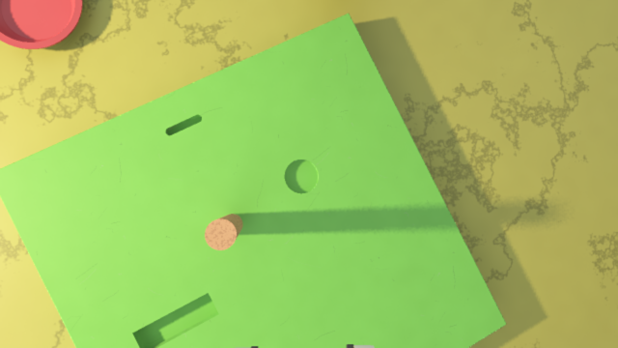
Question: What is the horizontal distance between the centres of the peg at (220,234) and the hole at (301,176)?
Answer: About 44 millimeters.

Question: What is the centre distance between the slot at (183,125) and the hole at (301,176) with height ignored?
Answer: About 67 millimeters.

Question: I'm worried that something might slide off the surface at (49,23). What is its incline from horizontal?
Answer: About 0°.

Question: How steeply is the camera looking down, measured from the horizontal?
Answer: About 82°.

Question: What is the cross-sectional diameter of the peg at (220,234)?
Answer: About 11 millimeters.

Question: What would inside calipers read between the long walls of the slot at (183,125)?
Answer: About 4 millimeters.

